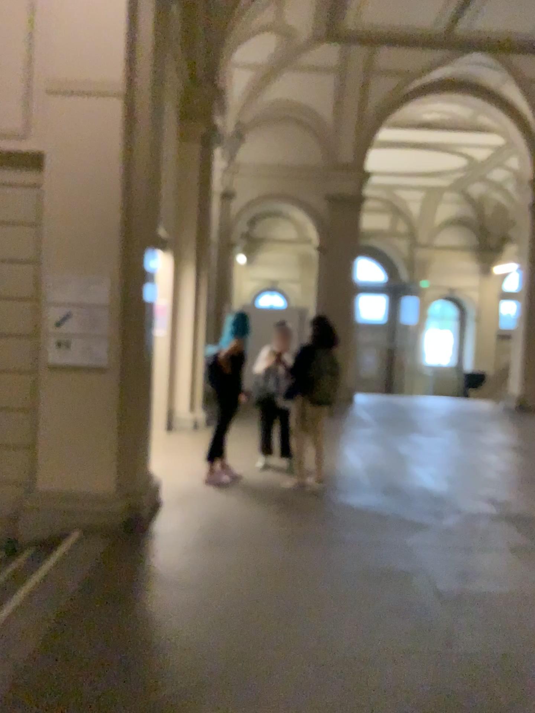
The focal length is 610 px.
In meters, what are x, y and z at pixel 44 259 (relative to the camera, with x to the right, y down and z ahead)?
(-1.60, -0.68, 4.35)

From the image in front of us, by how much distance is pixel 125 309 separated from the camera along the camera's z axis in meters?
4.47

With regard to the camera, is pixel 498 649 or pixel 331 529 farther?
pixel 331 529

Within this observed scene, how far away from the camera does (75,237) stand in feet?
14.2

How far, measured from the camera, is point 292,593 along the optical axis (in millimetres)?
3490

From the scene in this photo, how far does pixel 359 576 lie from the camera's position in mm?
3758

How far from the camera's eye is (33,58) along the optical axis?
4.29m

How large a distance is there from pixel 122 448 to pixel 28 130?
2406mm

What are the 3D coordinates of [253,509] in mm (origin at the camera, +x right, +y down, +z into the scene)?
(-122, 1258, 4945)

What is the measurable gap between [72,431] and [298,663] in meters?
2.41

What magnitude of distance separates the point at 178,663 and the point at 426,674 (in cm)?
111

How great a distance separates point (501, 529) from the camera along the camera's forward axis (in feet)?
15.4

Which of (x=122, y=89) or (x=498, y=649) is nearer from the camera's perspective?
(x=498, y=649)

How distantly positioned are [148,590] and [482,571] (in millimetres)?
2113

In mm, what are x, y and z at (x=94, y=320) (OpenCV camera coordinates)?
(-1240, -243, 4352)

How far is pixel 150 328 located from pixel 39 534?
5.57ft

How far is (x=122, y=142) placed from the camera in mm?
4363

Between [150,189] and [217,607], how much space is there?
10.00 ft

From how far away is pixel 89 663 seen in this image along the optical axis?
2.69m

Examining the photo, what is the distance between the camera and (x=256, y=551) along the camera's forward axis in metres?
4.09
